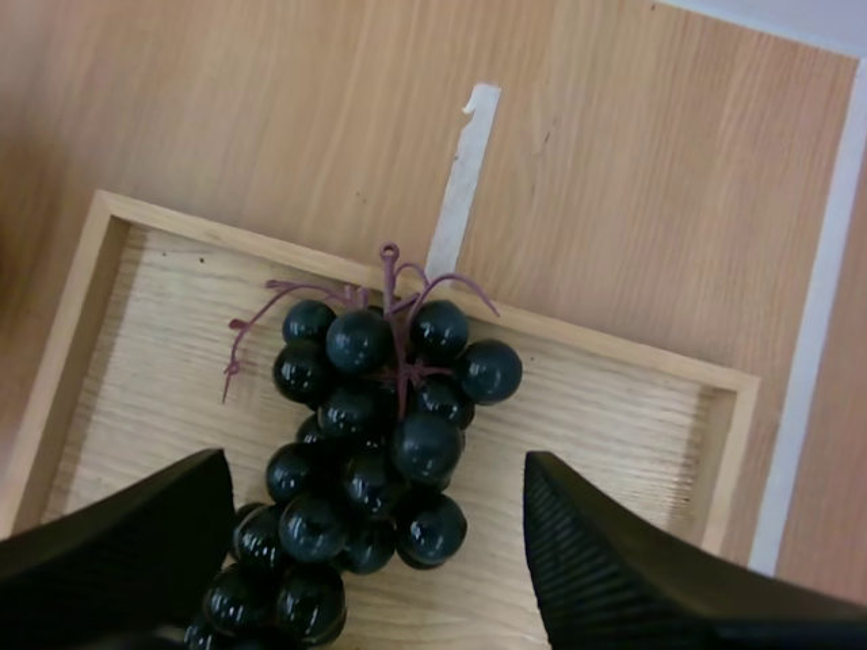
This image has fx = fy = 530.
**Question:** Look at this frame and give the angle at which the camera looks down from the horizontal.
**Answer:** 87°

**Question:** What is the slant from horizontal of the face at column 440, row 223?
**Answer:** 0°

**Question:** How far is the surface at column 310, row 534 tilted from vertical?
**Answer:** 87°

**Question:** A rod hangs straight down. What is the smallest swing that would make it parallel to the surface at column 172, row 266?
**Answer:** 89°

